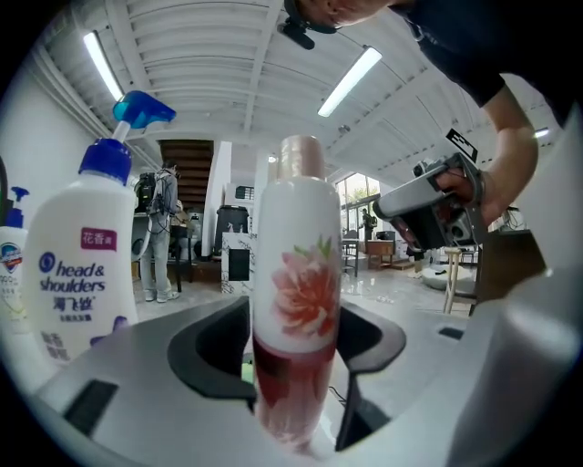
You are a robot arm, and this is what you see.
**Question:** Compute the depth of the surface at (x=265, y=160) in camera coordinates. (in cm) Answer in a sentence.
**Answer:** Its depth is about 245 cm.

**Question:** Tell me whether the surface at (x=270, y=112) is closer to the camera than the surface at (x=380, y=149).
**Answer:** yep

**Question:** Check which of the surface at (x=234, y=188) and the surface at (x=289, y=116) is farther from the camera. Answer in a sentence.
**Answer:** The surface at (x=234, y=188) is the more distant one.

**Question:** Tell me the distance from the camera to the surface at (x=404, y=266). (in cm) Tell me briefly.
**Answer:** Around 300 cm.

